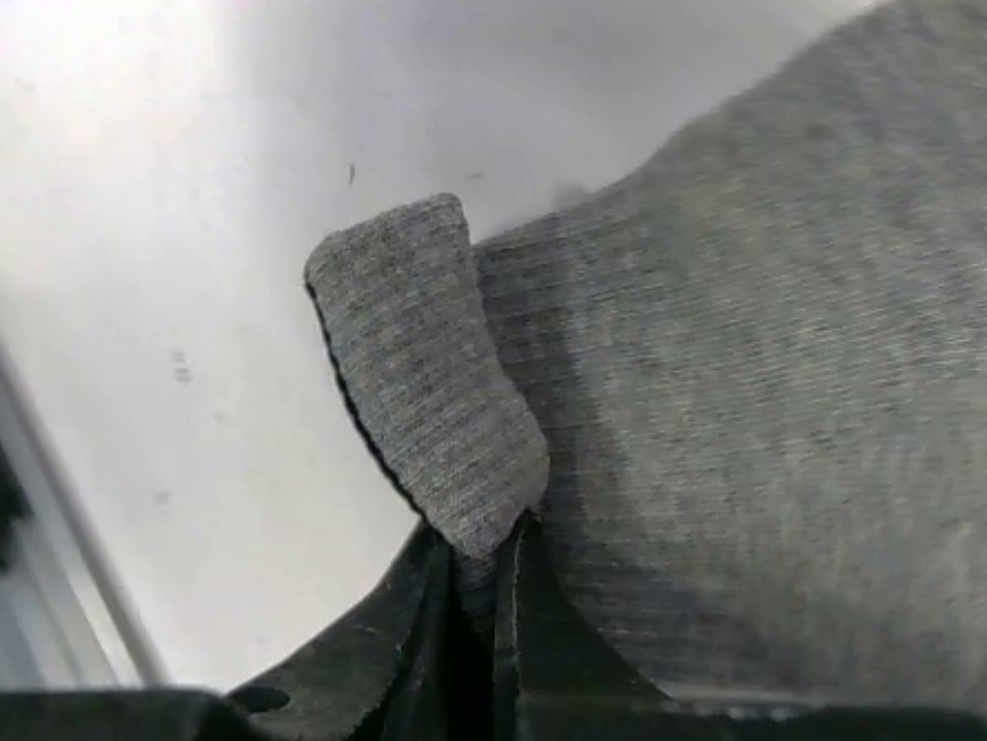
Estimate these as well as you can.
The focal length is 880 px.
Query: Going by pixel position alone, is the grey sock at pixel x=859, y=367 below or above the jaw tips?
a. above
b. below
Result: a
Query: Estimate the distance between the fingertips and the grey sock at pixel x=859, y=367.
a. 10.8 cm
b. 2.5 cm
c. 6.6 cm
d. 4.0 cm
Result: c
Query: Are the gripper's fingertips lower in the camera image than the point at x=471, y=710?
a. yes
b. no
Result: b
